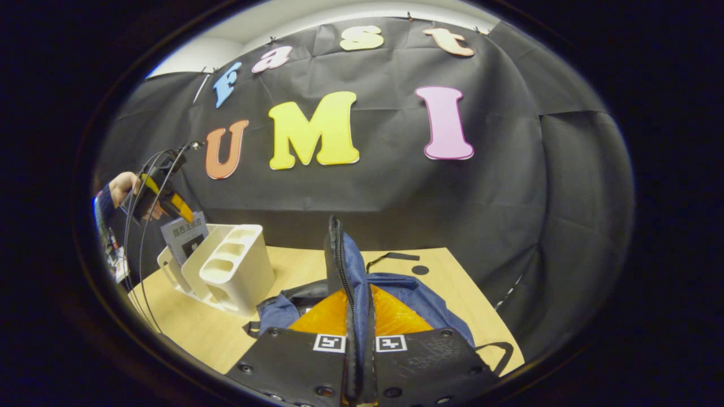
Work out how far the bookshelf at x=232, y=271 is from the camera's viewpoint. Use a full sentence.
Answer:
Looking through the camera, the bookshelf at x=232, y=271 is about 0.295 m away.
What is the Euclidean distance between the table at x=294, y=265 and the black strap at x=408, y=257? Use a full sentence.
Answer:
The direct distance between the table at x=294, y=265 and the black strap at x=408, y=257 works out to 0.399 m.
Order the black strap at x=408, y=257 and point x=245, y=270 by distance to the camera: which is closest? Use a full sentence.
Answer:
Depth-wise, of the black strap at x=408, y=257 and point x=245, y=270, the nearer is point x=245, y=270.
